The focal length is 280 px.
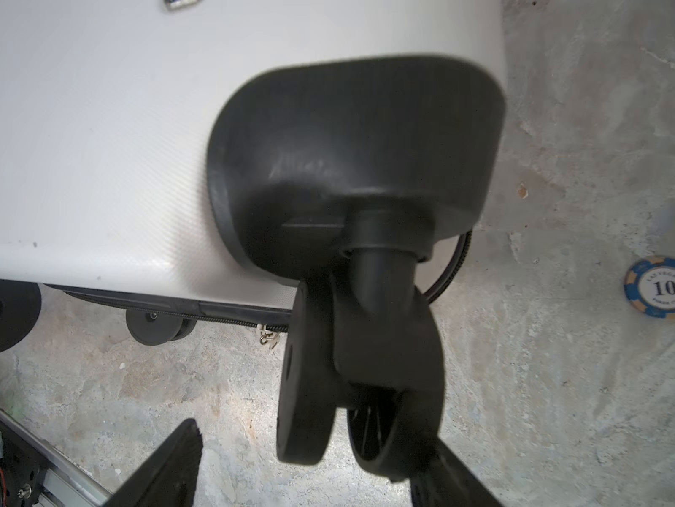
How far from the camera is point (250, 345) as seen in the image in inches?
11.11

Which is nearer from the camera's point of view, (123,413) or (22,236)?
(22,236)

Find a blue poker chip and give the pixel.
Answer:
(664, 287)

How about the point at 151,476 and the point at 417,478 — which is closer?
the point at 151,476

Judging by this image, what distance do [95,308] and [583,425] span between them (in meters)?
0.507

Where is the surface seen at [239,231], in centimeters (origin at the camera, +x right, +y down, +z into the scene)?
(-2.9, -0.6, 7.8)

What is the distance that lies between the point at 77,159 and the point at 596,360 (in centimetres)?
33.3

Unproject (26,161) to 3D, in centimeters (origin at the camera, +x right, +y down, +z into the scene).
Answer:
(-11.5, -3.3, 9.1)

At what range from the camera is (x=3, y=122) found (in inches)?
3.78

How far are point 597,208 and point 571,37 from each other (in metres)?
0.137

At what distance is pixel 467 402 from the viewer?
24.4 centimetres

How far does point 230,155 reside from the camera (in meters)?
0.073

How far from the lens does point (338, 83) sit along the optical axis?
68 mm

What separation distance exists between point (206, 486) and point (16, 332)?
22.1 centimetres

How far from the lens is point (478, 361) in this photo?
0.248 metres

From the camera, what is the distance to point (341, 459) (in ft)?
0.821

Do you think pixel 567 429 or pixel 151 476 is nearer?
pixel 151 476

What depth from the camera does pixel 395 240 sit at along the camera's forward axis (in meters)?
0.072
